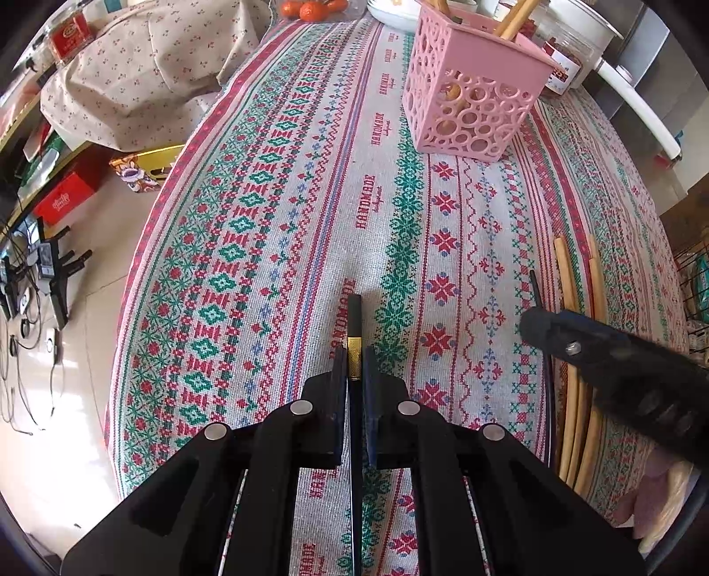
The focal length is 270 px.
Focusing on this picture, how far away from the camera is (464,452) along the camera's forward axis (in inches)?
2.52

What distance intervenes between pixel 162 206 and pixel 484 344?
214 millimetres

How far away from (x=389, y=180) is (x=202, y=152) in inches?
5.36

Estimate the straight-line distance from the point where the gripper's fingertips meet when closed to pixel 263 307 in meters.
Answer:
0.052

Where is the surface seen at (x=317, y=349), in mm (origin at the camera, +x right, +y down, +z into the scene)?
(-17, 29, 127)

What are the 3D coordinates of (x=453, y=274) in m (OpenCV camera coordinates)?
(0.054, -0.008, 0.143)

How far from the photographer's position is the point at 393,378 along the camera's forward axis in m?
0.096

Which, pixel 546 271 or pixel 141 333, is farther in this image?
pixel 546 271

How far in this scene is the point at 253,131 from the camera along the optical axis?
0.170 meters

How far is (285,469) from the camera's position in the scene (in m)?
0.053

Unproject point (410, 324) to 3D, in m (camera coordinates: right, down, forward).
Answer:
(0.028, 0.018, 0.134)

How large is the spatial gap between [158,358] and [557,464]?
24.2 cm

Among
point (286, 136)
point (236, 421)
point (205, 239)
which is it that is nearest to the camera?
point (236, 421)

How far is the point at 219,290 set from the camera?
5.21 inches

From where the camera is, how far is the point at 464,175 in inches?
6.57

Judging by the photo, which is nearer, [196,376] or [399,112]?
[196,376]

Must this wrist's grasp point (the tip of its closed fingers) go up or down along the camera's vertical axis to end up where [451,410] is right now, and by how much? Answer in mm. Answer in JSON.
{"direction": "down", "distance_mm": 25}

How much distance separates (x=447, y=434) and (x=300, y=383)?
7.6 cm

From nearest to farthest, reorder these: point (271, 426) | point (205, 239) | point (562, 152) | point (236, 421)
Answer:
point (271, 426) → point (236, 421) → point (205, 239) → point (562, 152)

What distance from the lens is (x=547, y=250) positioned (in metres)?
0.154

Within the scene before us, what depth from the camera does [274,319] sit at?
130mm

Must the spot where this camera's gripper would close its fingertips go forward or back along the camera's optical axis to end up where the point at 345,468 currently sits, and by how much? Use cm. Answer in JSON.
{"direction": "back", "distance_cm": 2.2}

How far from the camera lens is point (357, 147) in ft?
0.552

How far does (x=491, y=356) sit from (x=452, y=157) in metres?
0.137

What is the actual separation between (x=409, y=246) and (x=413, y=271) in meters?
0.015

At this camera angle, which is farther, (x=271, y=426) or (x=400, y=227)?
(x=400, y=227)

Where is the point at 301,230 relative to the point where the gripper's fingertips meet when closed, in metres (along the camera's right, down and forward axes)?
(-0.029, -0.067, 0.015)
